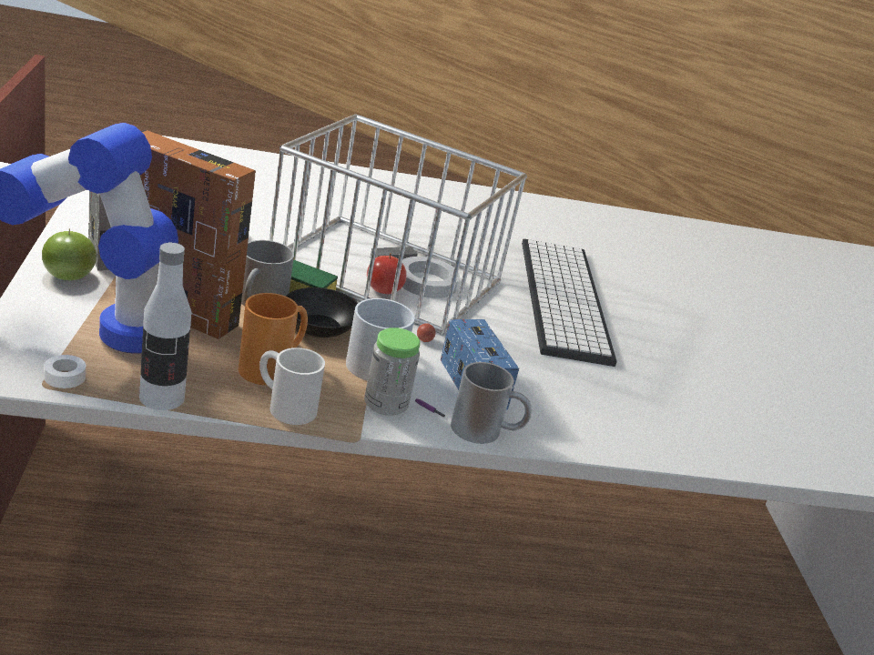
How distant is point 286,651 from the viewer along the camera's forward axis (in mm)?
2095

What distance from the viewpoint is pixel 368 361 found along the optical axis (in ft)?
4.933

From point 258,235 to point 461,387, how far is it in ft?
2.074

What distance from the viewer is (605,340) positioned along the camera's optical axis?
68.50 inches

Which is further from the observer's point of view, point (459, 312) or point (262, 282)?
point (459, 312)

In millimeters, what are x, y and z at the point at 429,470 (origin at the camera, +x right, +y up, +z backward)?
(-21, -385, -2710)

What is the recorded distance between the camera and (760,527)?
277.6 cm

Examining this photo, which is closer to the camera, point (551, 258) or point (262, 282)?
point (262, 282)

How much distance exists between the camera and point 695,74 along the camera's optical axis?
153.05 inches

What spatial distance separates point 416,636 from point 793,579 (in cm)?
105.2

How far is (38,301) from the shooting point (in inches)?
60.47

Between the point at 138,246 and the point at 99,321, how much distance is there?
0.545ft

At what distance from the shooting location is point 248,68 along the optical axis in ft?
16.938

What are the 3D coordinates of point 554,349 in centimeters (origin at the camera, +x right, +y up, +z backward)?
(19.7, -3.7, -168.5)

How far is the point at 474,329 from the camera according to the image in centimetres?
156.1

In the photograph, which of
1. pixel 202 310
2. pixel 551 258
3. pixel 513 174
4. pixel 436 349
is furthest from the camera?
pixel 551 258

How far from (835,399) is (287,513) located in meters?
1.313
